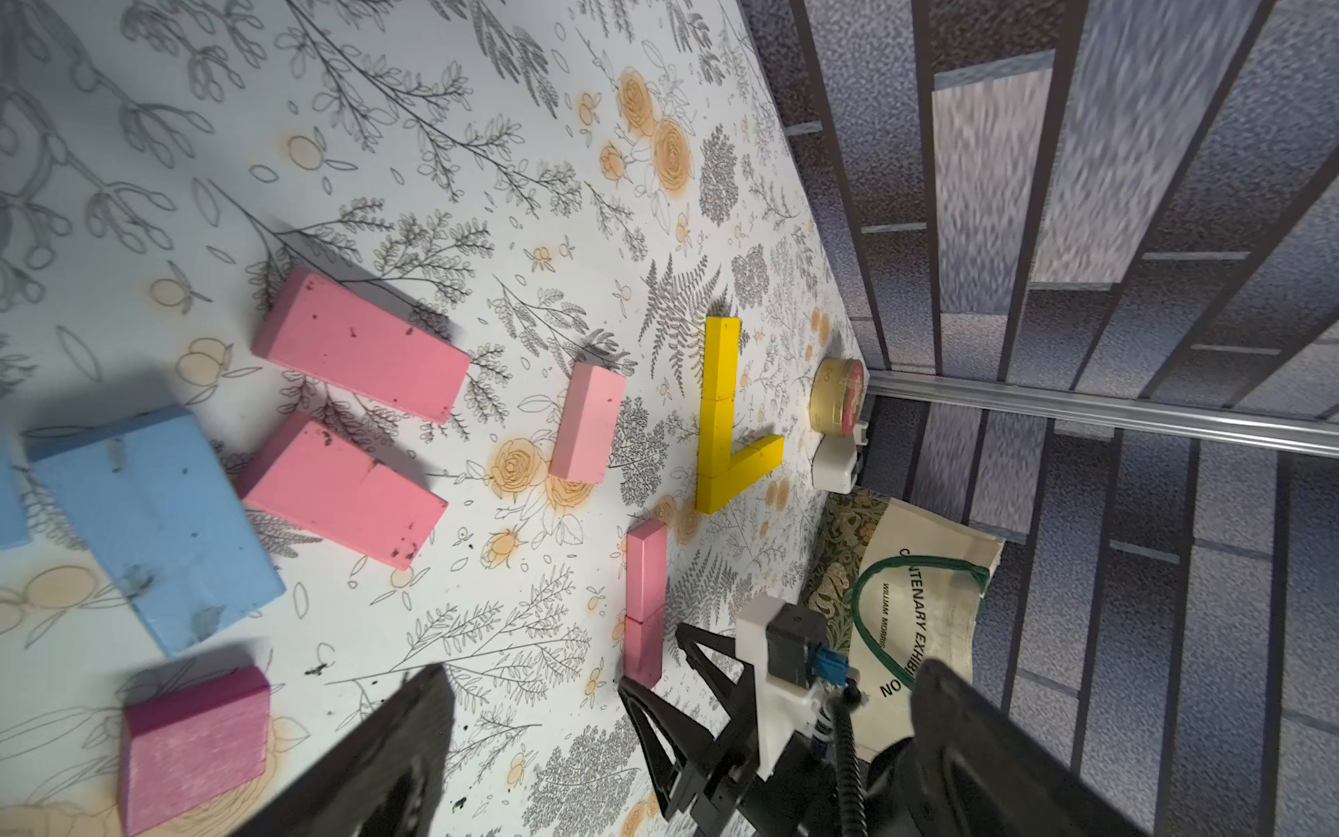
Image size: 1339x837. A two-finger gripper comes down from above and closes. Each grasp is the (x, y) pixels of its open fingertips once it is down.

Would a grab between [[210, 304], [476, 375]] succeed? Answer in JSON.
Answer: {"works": true}

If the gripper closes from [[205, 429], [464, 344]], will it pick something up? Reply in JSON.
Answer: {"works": false, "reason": "slips"}

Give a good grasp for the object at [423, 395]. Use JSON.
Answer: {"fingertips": [[211, 316], [474, 377]]}

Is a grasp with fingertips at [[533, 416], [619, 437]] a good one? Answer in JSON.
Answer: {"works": true}

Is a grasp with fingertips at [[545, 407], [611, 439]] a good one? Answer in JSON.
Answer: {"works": true}

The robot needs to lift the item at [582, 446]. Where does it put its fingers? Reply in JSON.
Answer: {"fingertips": [[580, 495], [584, 345]]}

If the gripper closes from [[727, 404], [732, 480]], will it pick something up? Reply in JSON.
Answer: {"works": false, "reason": "too_narrow"}

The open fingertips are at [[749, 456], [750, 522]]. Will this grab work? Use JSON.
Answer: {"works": false, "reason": "finger_hits_object"}

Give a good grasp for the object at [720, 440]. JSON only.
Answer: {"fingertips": [[746, 425], [757, 488]]}

